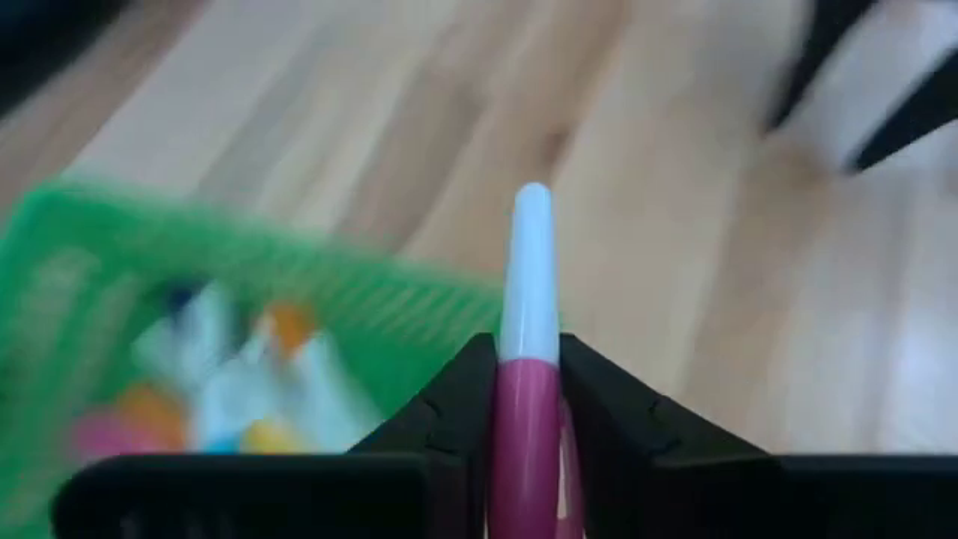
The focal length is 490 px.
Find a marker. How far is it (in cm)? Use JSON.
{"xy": [524, 506], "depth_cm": 7.5}
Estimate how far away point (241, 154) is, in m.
0.201
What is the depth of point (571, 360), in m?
0.091
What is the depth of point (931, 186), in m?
0.288
